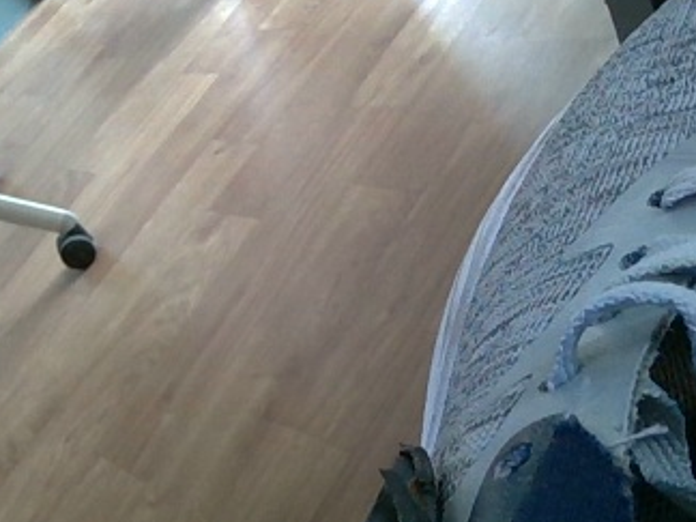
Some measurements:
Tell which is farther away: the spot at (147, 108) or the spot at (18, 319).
spot at (147, 108)
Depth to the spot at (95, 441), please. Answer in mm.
1009
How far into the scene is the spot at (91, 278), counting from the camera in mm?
1238
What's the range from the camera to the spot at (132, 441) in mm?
977
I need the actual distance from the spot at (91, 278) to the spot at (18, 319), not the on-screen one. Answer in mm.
132
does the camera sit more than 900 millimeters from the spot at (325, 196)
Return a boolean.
true
